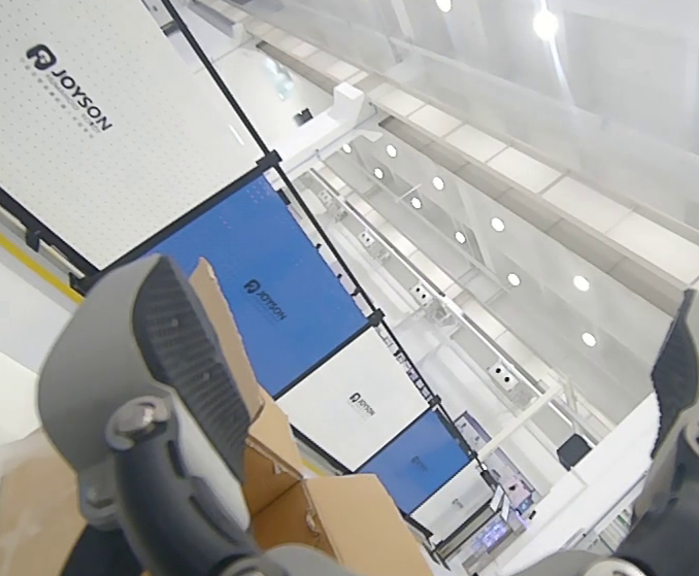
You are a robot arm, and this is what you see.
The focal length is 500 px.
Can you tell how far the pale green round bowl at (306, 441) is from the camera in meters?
This image doesn't seem to have a pale green round bowl in it.

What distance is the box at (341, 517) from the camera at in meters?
0.65 meters

